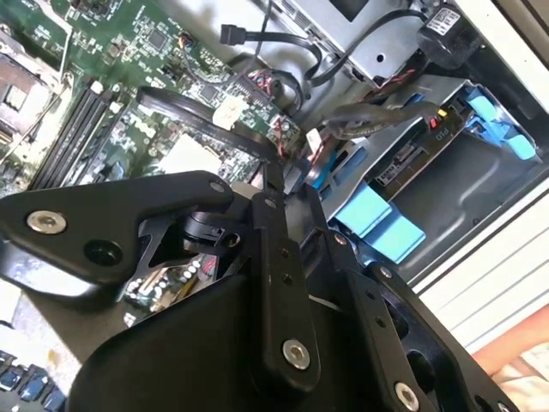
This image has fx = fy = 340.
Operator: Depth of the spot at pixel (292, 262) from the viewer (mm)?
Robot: about 90 millimeters
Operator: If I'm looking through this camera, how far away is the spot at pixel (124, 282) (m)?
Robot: about 0.065 meters
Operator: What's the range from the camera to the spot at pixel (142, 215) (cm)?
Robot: about 8.1 centimeters
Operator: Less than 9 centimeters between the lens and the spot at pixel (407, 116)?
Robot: no
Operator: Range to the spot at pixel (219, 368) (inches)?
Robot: about 2.5 inches
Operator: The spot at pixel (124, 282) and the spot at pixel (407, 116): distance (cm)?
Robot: about 15.9 centimeters
